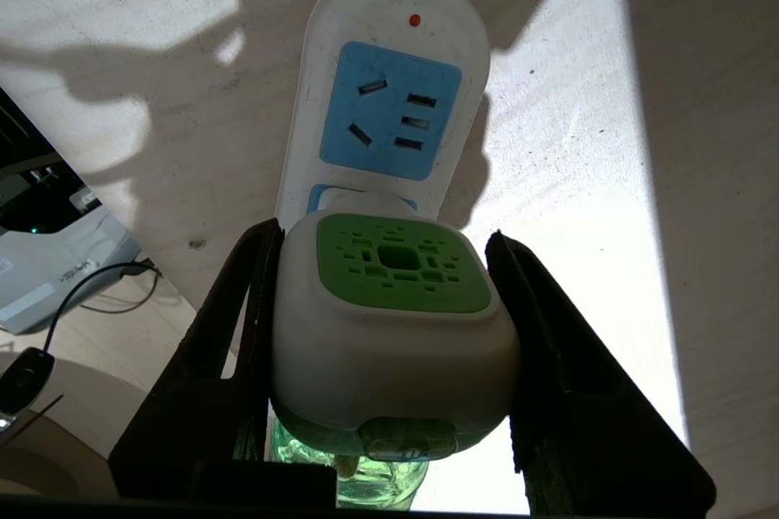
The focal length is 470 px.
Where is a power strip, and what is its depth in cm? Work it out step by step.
Position in the image: (395, 55)
Edge pixels: (296, 101), (469, 131)
Size in pixels = √((469 - 296)² + (131 - 101)²) = 176 px
Real size ≈ 5.2 cm
Depth = focal length · real size / size in pixels = 470 · 5.2 / 176 = 13.9 cm
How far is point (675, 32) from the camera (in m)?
0.16
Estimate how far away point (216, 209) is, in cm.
18.3
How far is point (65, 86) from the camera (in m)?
0.16
